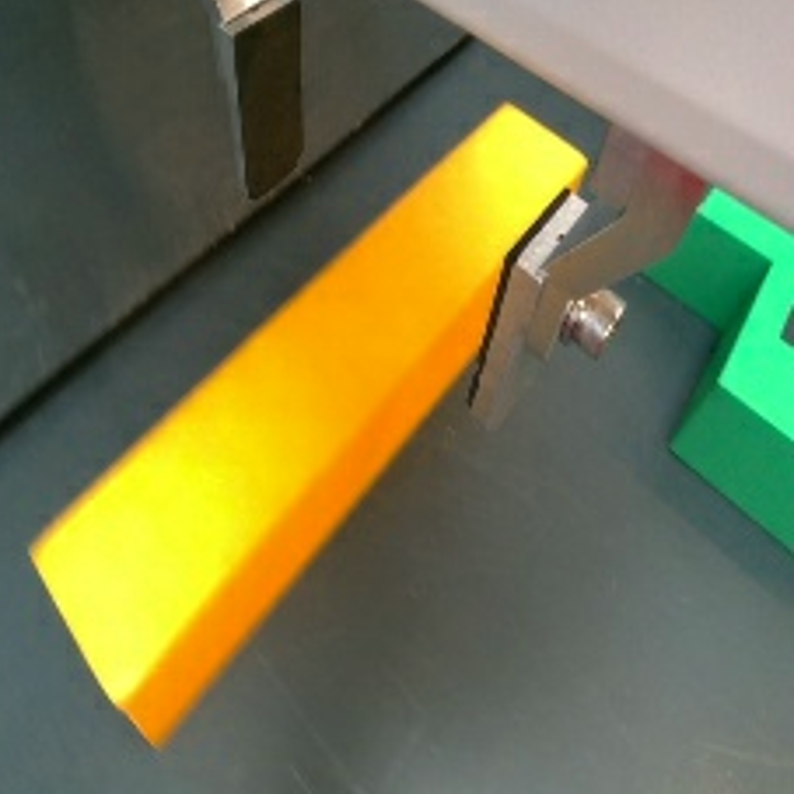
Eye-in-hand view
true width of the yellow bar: 0.05 m
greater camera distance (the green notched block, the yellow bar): The green notched block
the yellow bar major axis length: 0.20 m
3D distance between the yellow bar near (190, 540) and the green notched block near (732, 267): 0.20 m
